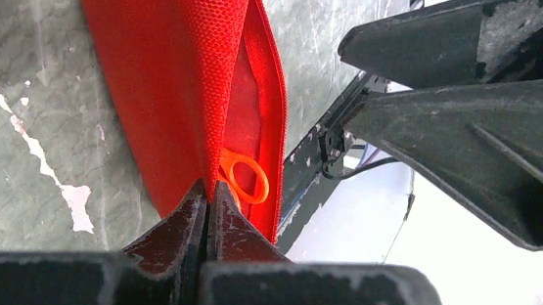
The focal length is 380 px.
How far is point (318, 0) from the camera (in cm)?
38.5
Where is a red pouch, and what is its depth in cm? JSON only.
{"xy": [211, 27], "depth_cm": 11.2}
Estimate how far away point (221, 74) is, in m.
0.118
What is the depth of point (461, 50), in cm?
14.1
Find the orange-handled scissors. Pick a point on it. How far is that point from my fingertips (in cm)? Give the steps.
Where the fingertips would meet: pixel (232, 190), depth ≈ 14.9 cm
Orange-handled scissors: pixel (231, 158), depth ≈ 18.9 cm
Forward = object depth − fingertip depth = 18.9 − 14.9 = 4.0 cm
Right of the fingertips ≈ 0.0 cm
Down from the fingertips ≈ -1.1 cm
Total distance = √(forward² + right² + down²) = √(4.0² + 0.0² + (-1.1)²) = 4.1 cm
